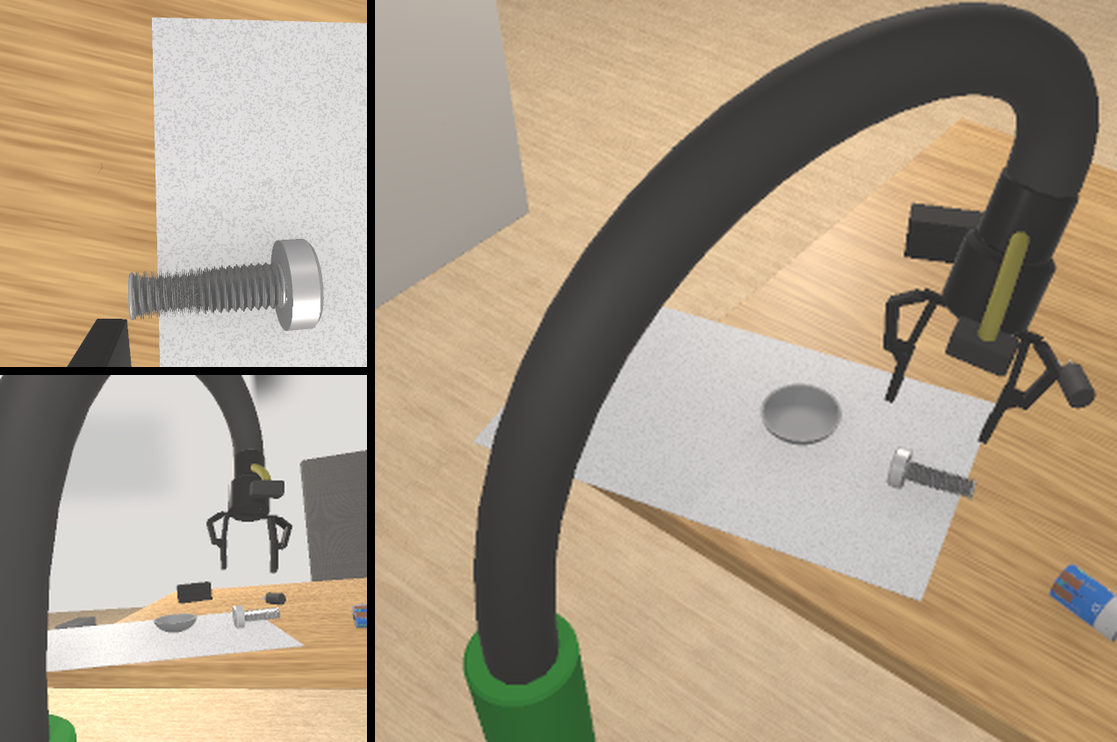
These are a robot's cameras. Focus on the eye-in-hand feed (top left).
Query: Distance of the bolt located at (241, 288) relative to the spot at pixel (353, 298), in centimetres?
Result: 6.7 centimetres
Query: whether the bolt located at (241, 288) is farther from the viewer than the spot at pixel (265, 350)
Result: no
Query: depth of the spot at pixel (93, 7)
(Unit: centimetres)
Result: 20.9 centimetres
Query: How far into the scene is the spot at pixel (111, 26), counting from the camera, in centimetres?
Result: 20.9 centimetres
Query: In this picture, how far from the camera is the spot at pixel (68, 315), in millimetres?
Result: 208 millimetres
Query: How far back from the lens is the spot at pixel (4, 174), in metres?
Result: 0.207 metres
